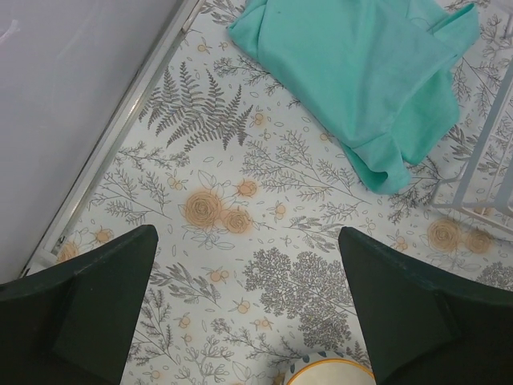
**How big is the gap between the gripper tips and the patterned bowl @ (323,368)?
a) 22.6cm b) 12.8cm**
a)

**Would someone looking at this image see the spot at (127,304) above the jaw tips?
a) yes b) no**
b)

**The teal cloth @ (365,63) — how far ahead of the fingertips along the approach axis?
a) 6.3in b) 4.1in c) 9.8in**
c)

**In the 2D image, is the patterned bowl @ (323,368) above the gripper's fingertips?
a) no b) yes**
a)

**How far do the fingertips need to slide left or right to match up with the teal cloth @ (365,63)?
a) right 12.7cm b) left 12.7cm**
a)

